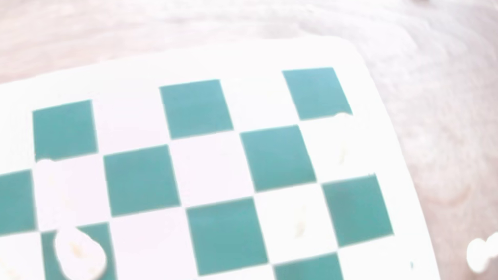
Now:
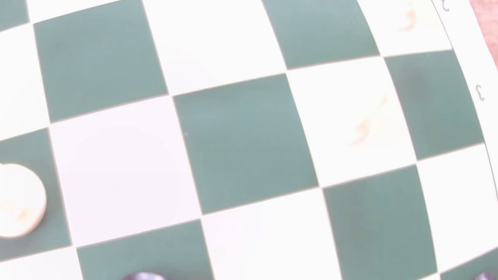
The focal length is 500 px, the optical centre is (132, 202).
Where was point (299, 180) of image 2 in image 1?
[257, 259]
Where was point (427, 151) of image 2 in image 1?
[345, 242]
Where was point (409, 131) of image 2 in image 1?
[334, 229]
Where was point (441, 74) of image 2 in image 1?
[361, 192]
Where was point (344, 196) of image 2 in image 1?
[287, 270]
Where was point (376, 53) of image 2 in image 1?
[315, 181]
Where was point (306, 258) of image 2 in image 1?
out of view
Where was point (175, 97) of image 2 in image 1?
[186, 208]
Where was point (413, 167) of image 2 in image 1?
[335, 253]
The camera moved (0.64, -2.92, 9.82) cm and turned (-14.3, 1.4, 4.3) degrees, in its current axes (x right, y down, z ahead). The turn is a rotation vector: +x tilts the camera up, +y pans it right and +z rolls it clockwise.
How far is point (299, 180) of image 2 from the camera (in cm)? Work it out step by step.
Match in image 1: (257, 259)
Lens distortion: too large to triangulate
Depth ~ 14.0 cm
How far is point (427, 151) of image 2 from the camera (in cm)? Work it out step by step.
Match in image 1: (345, 242)
Lens distortion: too large to triangulate
Depth ~ 13.7 cm
